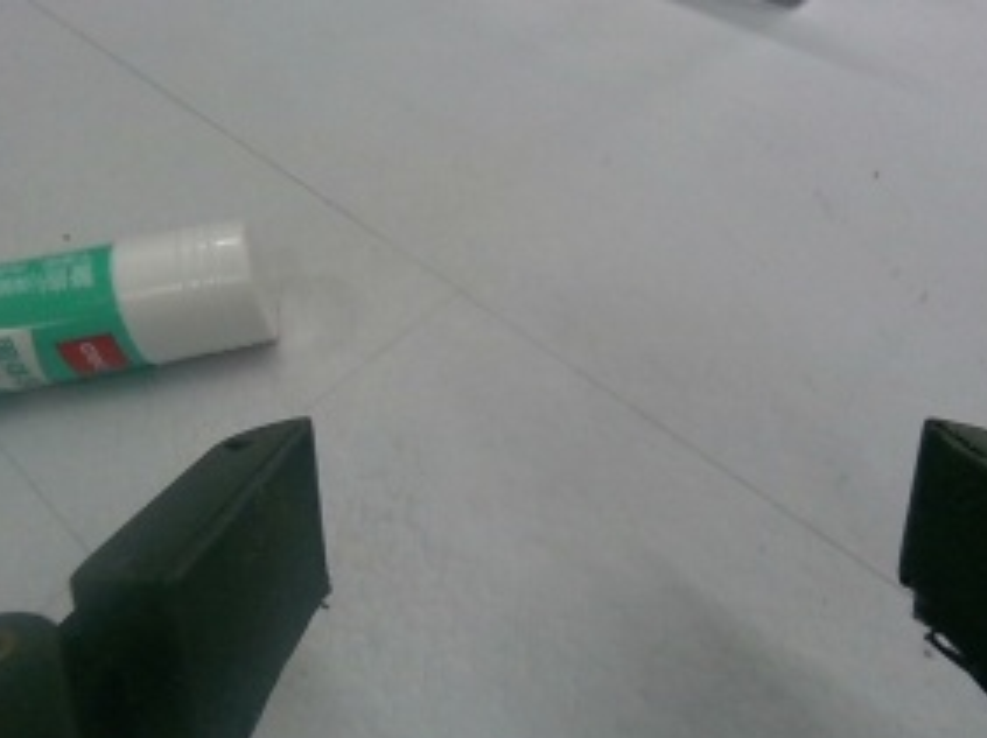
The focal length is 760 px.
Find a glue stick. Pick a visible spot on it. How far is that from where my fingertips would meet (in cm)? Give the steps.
Where the fingertips would meet: pixel (605, 463), depth ≈ 11.2 cm
Glue stick: pixel (29, 334), depth ≈ 14.4 cm
Forward = object depth - fingertip depth = 14.4 - 11.2 = 3.2 cm
Right of the fingertips ≈ -10.7 cm
Down from the fingertips ≈ -2.3 cm
Distance = √(forward² + right² + down²) = √(3.2² + (-10.7)² + (-2.3)²) = 11.4 cm
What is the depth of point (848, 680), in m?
0.13
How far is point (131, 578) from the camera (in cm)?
6.2
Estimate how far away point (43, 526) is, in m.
0.14
